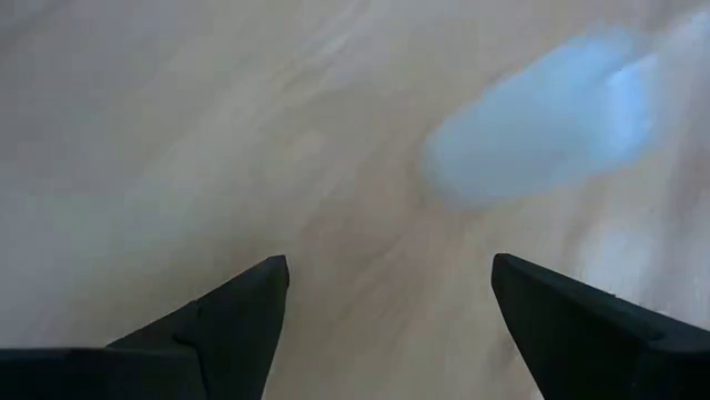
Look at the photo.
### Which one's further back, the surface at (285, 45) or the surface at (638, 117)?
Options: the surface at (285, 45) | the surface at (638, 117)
the surface at (638, 117)

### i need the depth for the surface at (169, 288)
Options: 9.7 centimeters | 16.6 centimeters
9.7 centimeters

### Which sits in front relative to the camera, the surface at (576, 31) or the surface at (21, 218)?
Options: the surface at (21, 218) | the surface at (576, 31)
the surface at (21, 218)

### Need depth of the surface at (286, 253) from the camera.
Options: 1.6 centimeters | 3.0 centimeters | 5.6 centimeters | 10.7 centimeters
10.7 centimeters

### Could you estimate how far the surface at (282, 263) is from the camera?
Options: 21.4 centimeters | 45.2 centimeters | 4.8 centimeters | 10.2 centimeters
10.2 centimeters

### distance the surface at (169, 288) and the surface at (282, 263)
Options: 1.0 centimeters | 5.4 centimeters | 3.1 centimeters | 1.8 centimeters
3.1 centimeters

